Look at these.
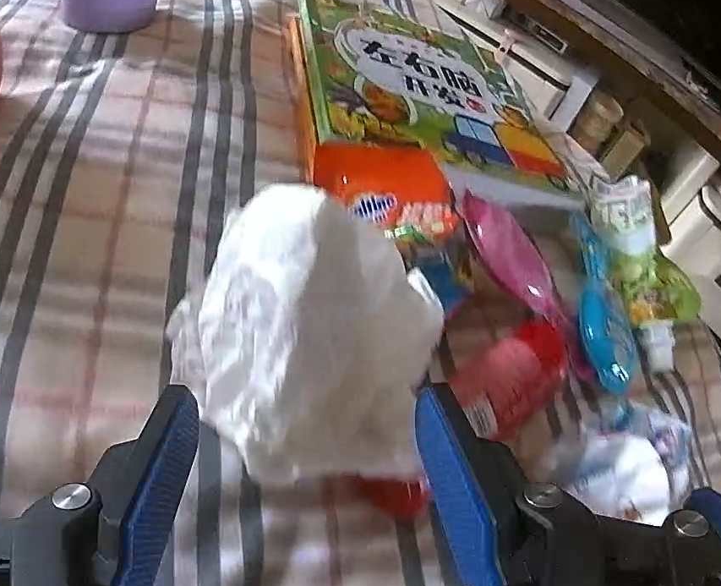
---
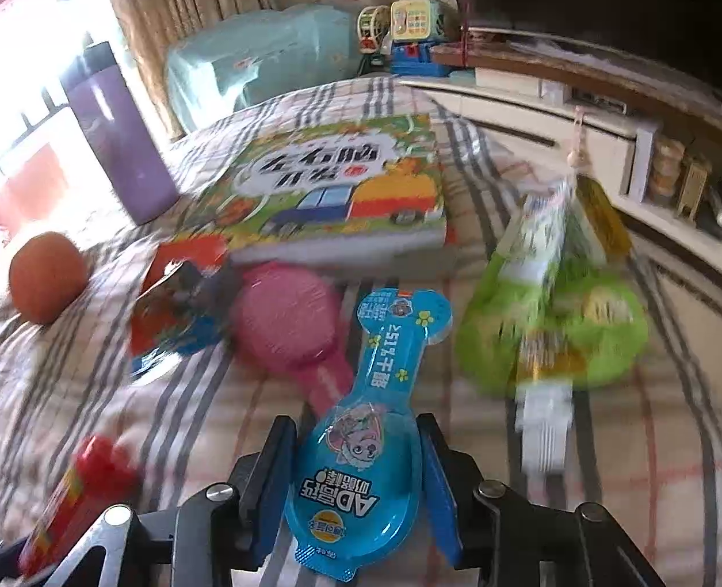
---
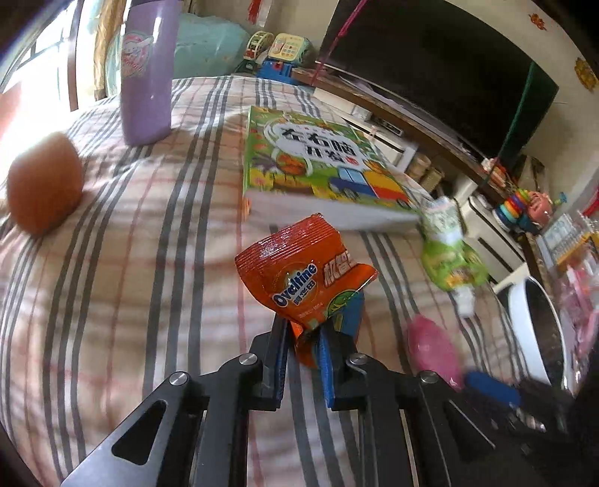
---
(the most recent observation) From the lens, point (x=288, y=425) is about 9.4 centimetres away.
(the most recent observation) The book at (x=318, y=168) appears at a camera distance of 17.8 centimetres.
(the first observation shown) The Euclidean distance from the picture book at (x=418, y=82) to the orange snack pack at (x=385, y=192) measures 14.0 centimetres.
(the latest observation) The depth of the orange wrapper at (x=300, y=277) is 10.5 centimetres.
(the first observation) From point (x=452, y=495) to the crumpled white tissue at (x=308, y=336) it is 5.3 centimetres.
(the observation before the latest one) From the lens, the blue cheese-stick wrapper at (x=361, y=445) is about 10.1 centimetres away.
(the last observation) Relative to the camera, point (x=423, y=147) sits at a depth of 97.2 centimetres.
